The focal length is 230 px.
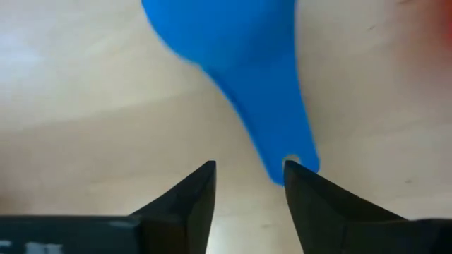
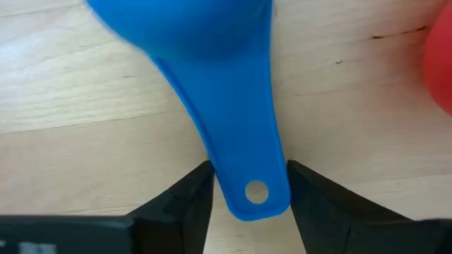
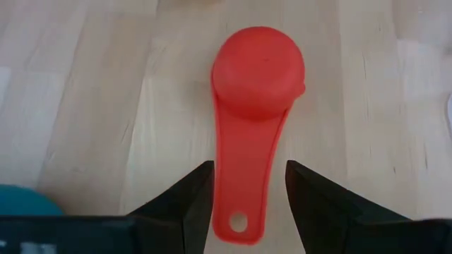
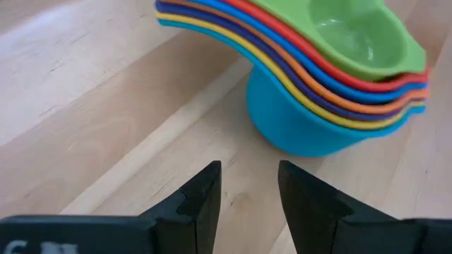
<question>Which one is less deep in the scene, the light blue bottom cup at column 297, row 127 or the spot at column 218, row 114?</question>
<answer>The nearer one is the light blue bottom cup at column 297, row 127.</answer>
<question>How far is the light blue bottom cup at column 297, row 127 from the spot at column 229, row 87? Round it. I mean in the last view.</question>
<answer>The distance is about 7 centimetres.</answer>
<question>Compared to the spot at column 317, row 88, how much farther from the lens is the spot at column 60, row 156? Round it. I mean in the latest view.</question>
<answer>About 2 centimetres further away.</answer>
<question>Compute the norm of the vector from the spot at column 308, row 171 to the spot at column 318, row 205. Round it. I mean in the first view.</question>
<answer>2 centimetres</answer>
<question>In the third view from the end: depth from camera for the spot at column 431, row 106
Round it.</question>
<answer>I'd say 10 centimetres.</answer>
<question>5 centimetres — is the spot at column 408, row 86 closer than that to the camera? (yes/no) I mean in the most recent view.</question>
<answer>no</answer>
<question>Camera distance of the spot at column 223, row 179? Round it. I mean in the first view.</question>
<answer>About 15 centimetres from the camera.</answer>
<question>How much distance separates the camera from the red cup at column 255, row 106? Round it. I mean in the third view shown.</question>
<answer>About 14 centimetres from the camera.</answer>
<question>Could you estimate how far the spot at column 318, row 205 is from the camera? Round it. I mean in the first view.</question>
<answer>The spot at column 318, row 205 sits about 7 centimetres away.</answer>
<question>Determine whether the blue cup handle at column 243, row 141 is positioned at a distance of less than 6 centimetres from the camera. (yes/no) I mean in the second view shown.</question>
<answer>no</answer>
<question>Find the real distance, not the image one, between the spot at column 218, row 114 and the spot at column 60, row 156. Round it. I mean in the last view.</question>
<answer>Looks like 9 centimetres.</answer>
